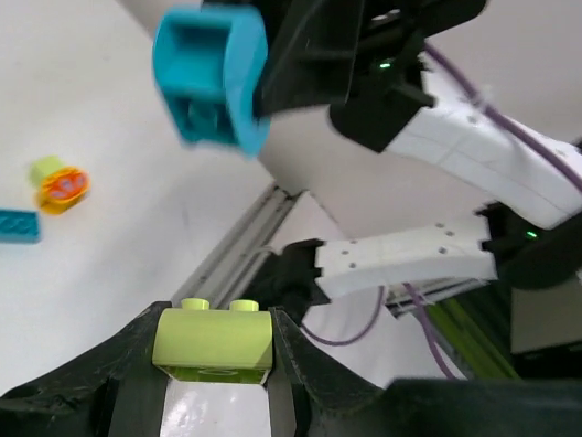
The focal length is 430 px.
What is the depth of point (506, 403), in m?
0.033
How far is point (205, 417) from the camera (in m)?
0.547
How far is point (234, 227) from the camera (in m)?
0.713
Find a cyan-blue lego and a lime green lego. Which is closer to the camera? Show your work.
Cyan-blue lego: pixel (208, 55), depth ≈ 16.4 cm
Lime green lego: pixel (47, 166), depth ≈ 51.6 cm
Comparison: 16.4 < 51.6
Closer: cyan-blue lego
